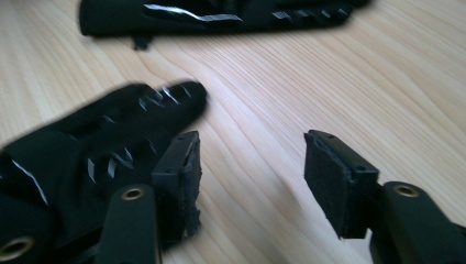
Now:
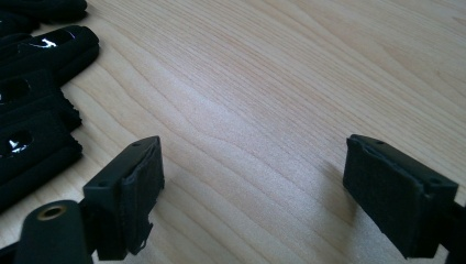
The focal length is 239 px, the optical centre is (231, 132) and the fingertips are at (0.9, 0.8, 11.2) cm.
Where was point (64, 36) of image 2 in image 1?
[181, 93]
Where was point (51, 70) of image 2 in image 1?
[169, 130]
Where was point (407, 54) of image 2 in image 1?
out of view
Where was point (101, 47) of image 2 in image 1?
[208, 102]
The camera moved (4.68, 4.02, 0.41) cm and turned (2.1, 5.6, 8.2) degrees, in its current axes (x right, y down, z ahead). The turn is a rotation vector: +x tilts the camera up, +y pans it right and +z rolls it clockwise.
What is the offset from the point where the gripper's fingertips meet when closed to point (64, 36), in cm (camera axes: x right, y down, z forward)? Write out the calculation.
Same point in image 1: (181, 93)
Lens distortion: small
Corrected for the turn = (181, 93) rotated by (-2.1, -5.6, -8.2) degrees = (152, 110)
Parallax in x = 152 - 64 = 88 px
Pixels from centre = 152 - 231 = -79 px
Depth = (focal length * move right - pixels from centre * move ahead) / parallax = (239 * 4.68 - (-79) * 0.41) / 88 = (1118.52 - (-32.39)) / 88 = 1150.91 / 88 = 13.1 cm
Right of the camera ≈ -9.3 cm
Down from the camera ≈ -5.3 cm
Offset = (right, down, depth) - fingertips = (-9.3, -5.3, 13.1) - (0.9, 0.8, 11.2) = (-10.2, -6.1, 1.9) cm
Between the fingers? no
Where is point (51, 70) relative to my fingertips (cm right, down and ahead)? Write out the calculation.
Same point in image 1: (169, 130)
Lens distortion: small
Corrected for the turn = (169, 130) rotated by (-2.1, -5.6, -8.2) degrees = (144, 150)
Parallax in x = 144 - 51 = 93 px
Pixels from centre = 144 - 231 = -87 px
Depth = (focal length * move right - pixels from centre * move ahead) / parallax = (239 * 4.68 - (-87) * 0.41) / 93 = (1118.52 - (-35.67)) / 93 = 1154.19 / 93 = 12.4 cm
Right of the camera ≈ -9.5 cm
Down from the camera ≈ -3.3 cm
Offset = (right, down, depth) - fingertips = (-9.5, -3.3, 12.4) - (0.9, 0.8, 11.2) = (-10.4, -4.1, 1.2) cm
Between the fingers? no
